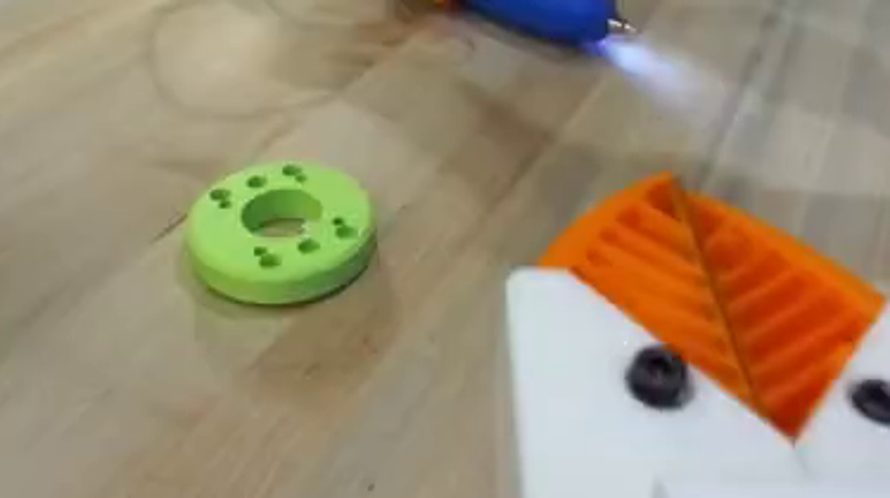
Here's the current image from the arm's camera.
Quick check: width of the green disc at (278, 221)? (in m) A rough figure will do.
0.09 m or so.
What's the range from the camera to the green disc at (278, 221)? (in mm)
Close to 432 mm.
